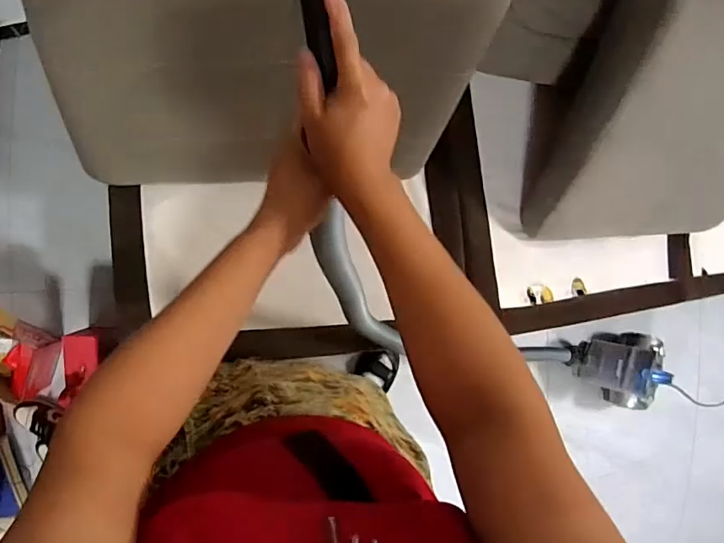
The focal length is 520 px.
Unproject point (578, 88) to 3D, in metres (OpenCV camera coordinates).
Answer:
(0.495, -0.394, 1.034)

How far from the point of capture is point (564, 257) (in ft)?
4.213

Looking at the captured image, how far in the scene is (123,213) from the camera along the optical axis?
105.2 cm

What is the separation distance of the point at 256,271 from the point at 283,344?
101.8cm

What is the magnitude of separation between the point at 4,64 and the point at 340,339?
131.0cm

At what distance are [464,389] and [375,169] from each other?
18.5cm

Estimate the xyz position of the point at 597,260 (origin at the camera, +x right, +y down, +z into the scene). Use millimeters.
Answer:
(650, -23, 1321)

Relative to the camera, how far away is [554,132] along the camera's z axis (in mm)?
1149

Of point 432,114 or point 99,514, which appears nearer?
point 99,514

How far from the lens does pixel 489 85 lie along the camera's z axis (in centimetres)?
127.1

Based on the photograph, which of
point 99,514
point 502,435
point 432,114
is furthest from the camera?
point 432,114

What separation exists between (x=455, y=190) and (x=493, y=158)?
154mm

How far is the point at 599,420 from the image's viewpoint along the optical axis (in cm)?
165.2

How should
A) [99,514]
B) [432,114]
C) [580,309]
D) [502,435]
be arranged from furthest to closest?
[580,309] → [432,114] → [502,435] → [99,514]

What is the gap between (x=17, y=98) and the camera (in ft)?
3.879

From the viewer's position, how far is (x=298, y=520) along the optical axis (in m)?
0.320

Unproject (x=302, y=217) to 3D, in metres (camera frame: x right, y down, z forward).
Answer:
(-0.052, -0.047, 0.447)

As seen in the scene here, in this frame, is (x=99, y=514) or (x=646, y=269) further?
(x=646, y=269)

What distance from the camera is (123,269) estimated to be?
41.52 inches

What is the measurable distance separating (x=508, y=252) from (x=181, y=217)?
797 millimetres

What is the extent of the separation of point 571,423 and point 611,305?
1.684ft

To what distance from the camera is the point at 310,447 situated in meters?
0.420
